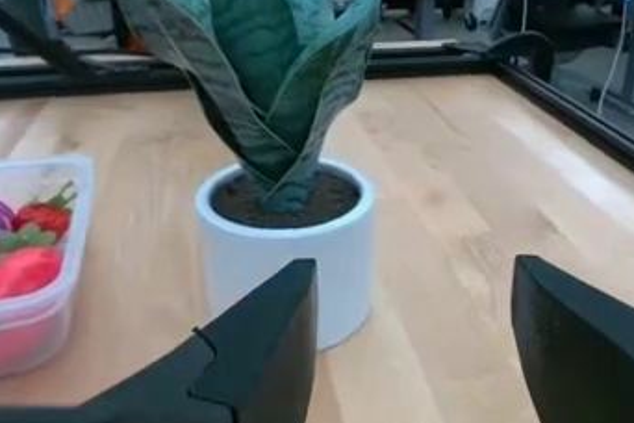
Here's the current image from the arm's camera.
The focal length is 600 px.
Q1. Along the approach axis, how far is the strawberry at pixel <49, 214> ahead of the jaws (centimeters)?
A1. 24.1cm

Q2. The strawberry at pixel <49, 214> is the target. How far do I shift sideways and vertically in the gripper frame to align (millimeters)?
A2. Left: 199mm, then down: 94mm

